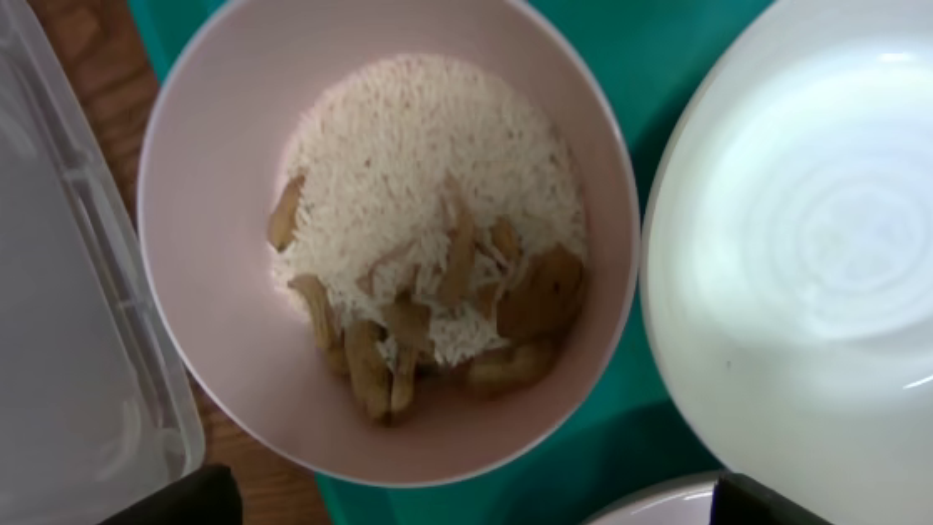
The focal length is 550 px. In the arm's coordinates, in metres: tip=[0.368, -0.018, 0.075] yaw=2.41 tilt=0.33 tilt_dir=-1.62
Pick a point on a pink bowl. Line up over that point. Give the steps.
Pink bowl: pixel (276, 49)
Going straight down, the gripper lands at: (510, 402)
Offset right in the picture ≈ -0.061 m
Offset up in the picture ≈ 0.085 m
Picture right, in the arm's axes = (cos(yaw), sin(yaw)) = (cos(2.41), sin(2.41)) = (-0.744, 0.668)
Picture up, in the arm's axes = (-sin(yaw), cos(yaw)) = (-0.668, -0.744)
Move = offset right × picture right + offset up × picture up = -0.061 × (-0.744, 0.668) + 0.085 × (-0.668, -0.744) = (-0.011, -0.104) m
New position = tip + move = (0.368, -0.018) + (-0.011, -0.104) = (0.357, -0.122) m
Distance to move = √((-0.011)² + (-0.104)²) = 0.105 m
Lined up to begin with (within 0.02 m)? 0.105 ≥ 0.02, so no
